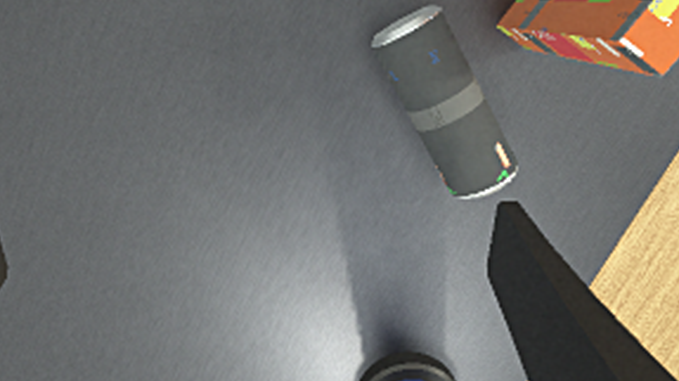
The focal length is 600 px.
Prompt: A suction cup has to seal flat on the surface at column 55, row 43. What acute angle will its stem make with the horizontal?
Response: Roughly 90 degrees.

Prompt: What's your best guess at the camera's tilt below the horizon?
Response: Roughly 72 degrees.

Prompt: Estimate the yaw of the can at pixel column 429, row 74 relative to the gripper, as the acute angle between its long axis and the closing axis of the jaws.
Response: Roughly 61 degrees.

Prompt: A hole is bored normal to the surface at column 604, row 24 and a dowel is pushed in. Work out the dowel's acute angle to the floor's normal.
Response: Roughly 90 degrees.

